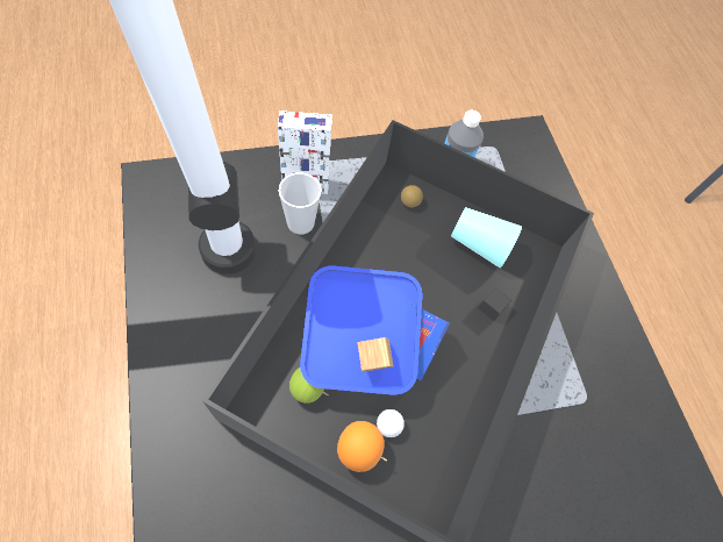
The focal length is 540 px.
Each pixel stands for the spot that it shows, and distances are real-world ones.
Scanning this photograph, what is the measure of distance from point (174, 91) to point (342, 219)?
1.414ft

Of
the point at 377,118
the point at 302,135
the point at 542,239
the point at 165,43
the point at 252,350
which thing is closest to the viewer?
the point at 165,43

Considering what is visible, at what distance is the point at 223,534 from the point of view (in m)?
0.78

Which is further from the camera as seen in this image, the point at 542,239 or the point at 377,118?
the point at 377,118

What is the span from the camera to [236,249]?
94.3cm

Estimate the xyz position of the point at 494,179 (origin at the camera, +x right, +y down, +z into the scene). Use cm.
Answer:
(24.6, -16.9, 99.4)

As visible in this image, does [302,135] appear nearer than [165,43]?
No

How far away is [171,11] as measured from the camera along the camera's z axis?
535 millimetres

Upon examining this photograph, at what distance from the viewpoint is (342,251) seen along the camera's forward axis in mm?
1003

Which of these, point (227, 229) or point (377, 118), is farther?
point (377, 118)

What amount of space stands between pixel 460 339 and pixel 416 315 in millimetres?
138

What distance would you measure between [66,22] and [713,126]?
2.69 m

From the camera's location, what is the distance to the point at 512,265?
1022 millimetres

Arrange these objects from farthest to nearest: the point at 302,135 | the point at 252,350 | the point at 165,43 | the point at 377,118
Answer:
1. the point at 377,118
2. the point at 302,135
3. the point at 252,350
4. the point at 165,43

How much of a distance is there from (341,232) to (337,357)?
0.28 metres

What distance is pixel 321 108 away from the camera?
2.10 metres

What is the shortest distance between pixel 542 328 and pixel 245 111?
1570mm

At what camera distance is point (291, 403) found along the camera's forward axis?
2.852ft

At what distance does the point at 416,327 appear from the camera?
842 millimetres

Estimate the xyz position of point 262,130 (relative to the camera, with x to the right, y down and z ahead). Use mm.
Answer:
(-373, -527, 2025)

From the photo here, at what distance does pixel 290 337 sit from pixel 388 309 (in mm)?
185

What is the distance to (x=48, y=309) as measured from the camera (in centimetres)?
164.1

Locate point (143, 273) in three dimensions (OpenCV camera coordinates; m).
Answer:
(-0.386, 0.005, 0.954)
